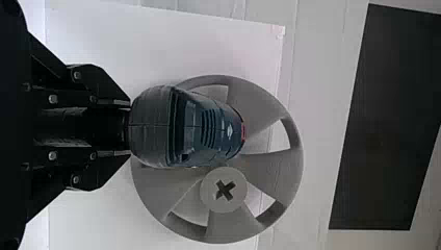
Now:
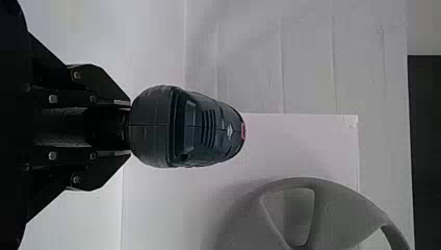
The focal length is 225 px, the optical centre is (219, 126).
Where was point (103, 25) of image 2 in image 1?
out of view
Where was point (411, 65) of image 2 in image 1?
[370, 14]
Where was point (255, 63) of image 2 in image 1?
out of view
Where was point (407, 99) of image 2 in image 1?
[359, 48]
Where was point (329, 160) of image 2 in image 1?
[252, 67]
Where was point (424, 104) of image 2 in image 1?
[373, 55]
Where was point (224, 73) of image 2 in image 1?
out of view
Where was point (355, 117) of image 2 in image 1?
[282, 28]
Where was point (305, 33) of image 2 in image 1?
out of view
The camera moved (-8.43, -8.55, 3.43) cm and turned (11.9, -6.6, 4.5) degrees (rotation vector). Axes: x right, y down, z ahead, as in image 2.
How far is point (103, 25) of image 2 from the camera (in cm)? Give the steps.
Same point in image 1: out of view, so can't triangulate
Depth ≈ 31.4 cm
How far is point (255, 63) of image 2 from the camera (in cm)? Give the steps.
Same point in image 1: out of view, so can't triangulate
Depth ≈ 99.1 cm
